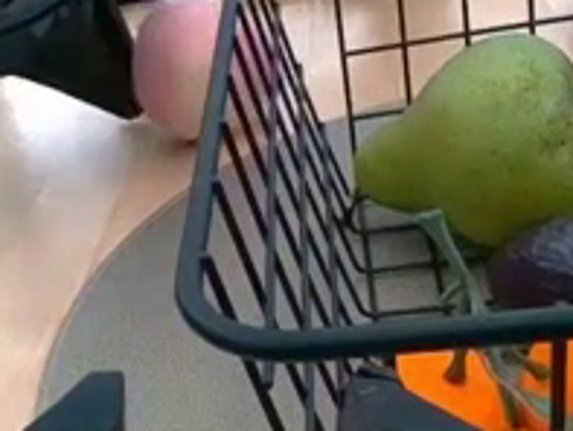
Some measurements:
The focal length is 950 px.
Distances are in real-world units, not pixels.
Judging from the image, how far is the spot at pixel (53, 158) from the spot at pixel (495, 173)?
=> They're about 270 millimeters apart.
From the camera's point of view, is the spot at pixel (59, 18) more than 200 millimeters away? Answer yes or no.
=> Yes.
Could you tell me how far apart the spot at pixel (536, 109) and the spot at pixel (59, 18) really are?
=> approx 234 millimeters
